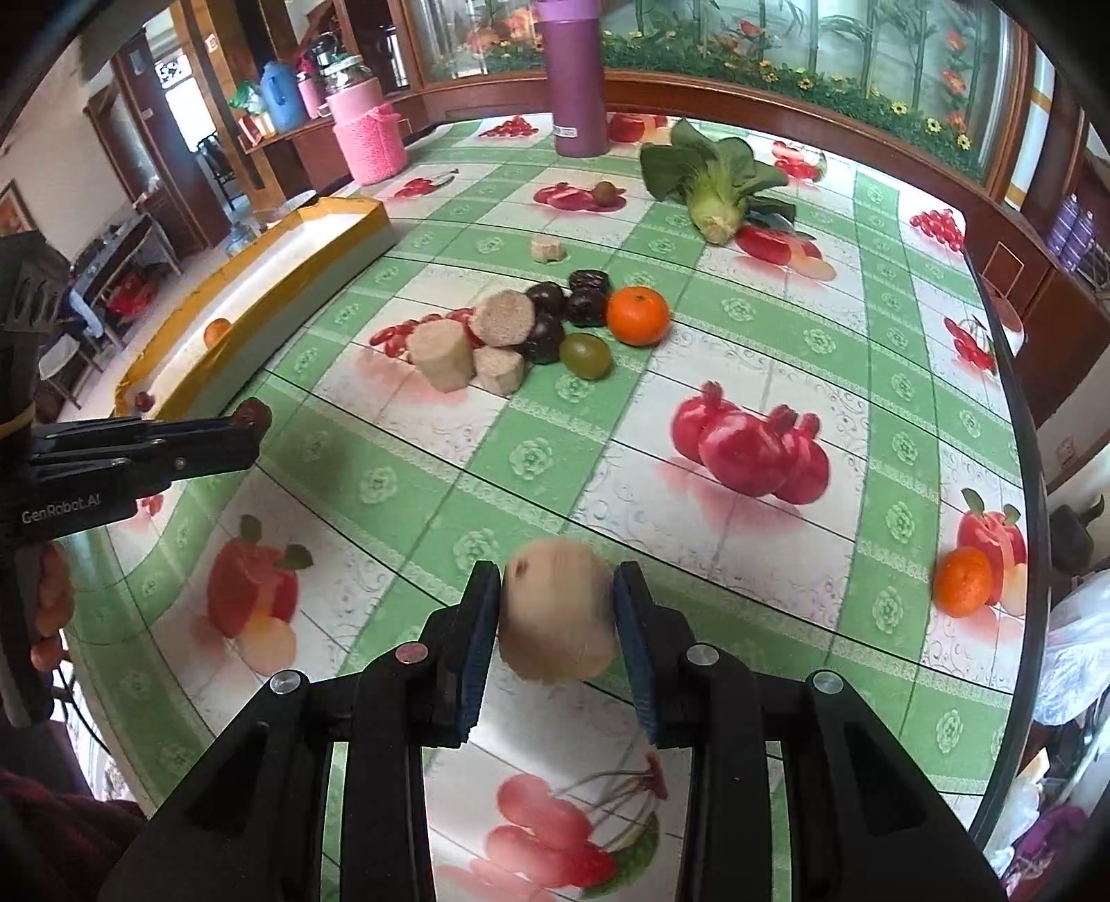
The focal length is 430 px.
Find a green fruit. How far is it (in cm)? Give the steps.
Position in the image: (585, 356)
Edge pixels: (563, 342), (611, 371)
Apparent span = sqrt((611 - 563)^2 + (371 - 342)^2) = 56 px
Physical span: about 2.9 cm
Depth = focal length * physical span / apparent span = 430 * 2.9 / 56 = 22.3 cm
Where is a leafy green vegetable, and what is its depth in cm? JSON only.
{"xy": [715, 184], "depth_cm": 26.0}
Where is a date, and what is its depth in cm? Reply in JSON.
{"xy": [252, 415], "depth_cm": 15.4}
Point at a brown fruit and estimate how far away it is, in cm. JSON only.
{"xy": [605, 193], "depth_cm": 30.8}
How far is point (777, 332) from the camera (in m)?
0.23
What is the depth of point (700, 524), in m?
0.18
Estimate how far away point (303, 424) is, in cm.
23.6
